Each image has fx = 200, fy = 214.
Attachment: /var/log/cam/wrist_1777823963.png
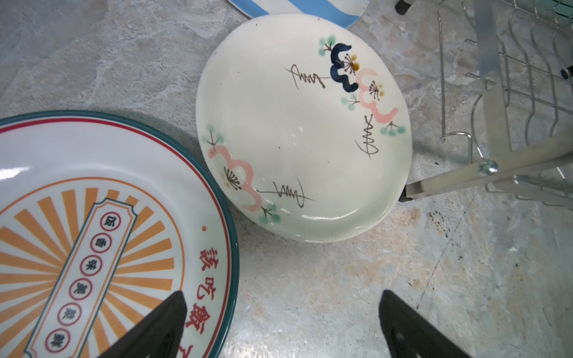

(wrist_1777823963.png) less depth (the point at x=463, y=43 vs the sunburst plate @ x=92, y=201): the sunburst plate @ x=92, y=201
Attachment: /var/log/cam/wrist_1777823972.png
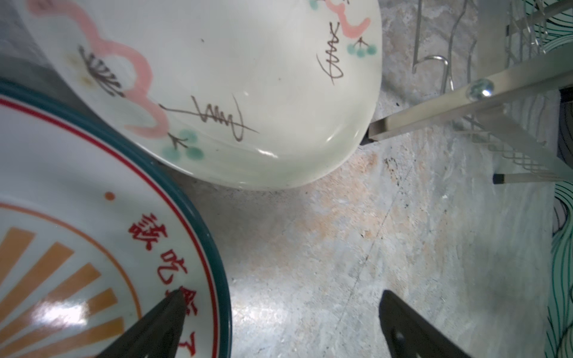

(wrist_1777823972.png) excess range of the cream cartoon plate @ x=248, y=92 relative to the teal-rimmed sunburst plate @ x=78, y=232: 3.8 centimeters
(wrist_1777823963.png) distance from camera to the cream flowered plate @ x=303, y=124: 19.0 centimeters
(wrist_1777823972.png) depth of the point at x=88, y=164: 7.7 centimeters
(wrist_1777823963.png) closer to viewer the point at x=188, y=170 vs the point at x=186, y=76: the point at x=188, y=170
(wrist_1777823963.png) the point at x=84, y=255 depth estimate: 14.0 centimeters
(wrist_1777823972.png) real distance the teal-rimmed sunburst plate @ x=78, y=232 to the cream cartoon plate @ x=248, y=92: 10.1 centimeters
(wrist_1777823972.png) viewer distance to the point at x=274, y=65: 12.9 centimeters
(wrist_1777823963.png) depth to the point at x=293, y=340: 16.1 centimeters
